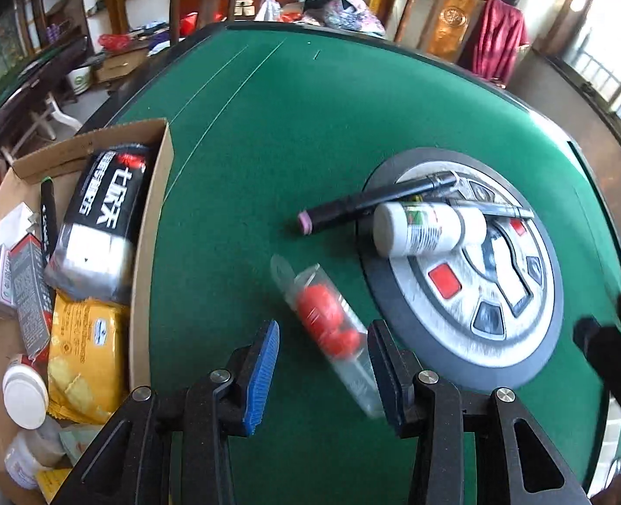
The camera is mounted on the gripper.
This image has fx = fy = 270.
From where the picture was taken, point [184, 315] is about 0.148 meters away.
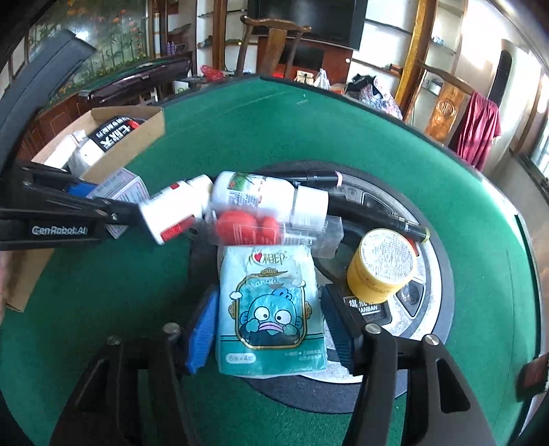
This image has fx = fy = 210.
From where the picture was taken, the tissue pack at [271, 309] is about 0.099 meters away.
